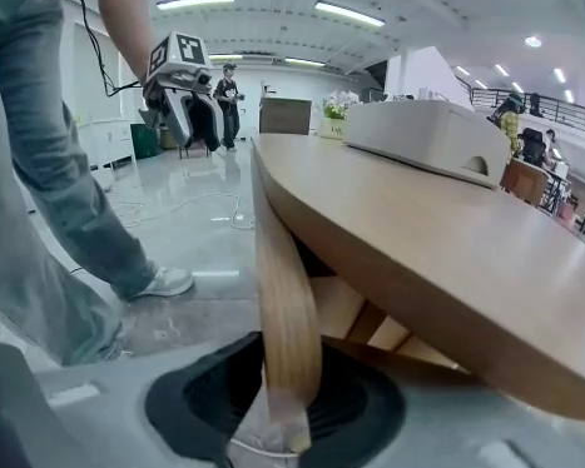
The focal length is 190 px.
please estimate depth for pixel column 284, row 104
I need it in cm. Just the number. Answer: 165
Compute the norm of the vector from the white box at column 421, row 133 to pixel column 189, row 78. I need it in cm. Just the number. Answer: 35
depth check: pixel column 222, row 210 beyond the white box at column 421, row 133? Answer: yes
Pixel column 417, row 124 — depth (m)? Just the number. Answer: 0.21
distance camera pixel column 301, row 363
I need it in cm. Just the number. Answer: 8
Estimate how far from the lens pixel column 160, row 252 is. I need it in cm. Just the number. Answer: 75
